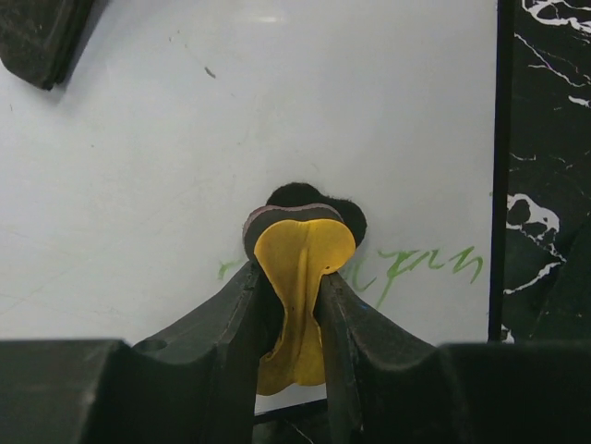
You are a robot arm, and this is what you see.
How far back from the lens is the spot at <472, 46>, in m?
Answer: 0.135 m
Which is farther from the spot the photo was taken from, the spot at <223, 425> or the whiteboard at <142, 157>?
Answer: The whiteboard at <142, 157>
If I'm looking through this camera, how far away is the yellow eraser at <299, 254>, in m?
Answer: 0.126 m
